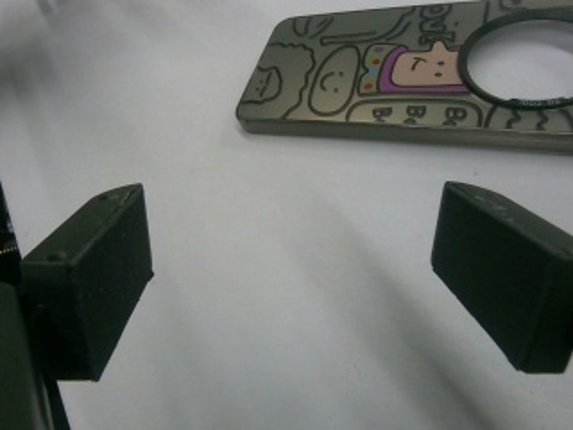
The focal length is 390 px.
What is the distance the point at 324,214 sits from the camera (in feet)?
0.551

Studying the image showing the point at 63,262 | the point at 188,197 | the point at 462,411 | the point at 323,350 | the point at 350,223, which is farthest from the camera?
the point at 188,197

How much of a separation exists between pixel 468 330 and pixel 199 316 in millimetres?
101

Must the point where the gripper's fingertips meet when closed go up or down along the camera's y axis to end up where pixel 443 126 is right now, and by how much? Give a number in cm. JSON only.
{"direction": "up", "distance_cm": 4.4}

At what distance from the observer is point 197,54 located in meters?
0.257

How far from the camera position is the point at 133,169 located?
0.719 ft

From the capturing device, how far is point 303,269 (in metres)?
0.158

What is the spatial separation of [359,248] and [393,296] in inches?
0.91

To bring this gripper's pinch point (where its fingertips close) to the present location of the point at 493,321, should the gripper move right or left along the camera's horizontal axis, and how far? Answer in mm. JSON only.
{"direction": "right", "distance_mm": 40}

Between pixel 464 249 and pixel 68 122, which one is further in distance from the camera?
pixel 68 122

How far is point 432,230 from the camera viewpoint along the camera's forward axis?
15.1cm

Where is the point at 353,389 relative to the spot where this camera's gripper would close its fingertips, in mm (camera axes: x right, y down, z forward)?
(20, 50, 19)

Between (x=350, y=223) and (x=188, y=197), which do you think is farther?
(x=188, y=197)

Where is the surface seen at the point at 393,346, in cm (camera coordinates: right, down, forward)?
(3.6, 4.5, 13.4)

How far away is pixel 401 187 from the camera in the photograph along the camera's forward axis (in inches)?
6.43

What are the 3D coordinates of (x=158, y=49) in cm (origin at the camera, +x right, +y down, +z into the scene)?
(-9.3, -12.0, 27.6)

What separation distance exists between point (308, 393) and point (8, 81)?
36.7cm

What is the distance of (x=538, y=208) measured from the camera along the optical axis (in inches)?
5.63

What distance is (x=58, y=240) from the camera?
0.074 meters

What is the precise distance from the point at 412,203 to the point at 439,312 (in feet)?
0.146

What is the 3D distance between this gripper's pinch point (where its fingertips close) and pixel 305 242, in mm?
52

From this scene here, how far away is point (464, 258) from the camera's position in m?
0.089

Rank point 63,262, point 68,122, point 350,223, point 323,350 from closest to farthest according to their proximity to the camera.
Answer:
point 63,262
point 323,350
point 350,223
point 68,122

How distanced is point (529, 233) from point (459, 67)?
0.123m

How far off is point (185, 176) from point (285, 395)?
0.394 feet

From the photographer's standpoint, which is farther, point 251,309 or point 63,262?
point 251,309

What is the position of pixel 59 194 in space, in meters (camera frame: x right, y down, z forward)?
(-0.138, -0.013, 0.228)
